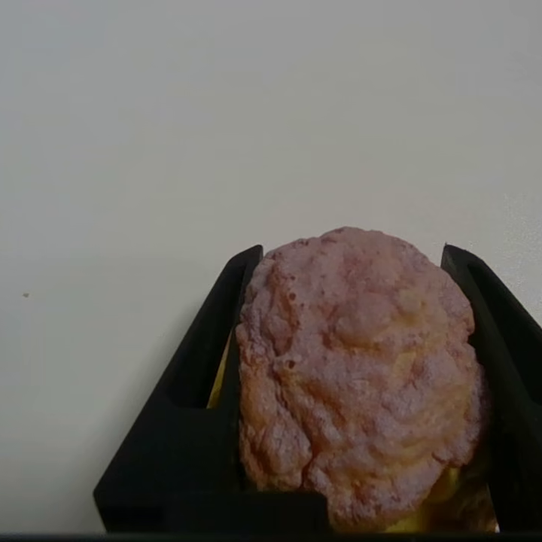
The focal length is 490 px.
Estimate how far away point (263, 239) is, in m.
0.152
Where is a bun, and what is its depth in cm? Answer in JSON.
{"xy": [355, 369], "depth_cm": 8.7}
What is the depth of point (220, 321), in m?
0.108
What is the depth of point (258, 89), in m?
0.178
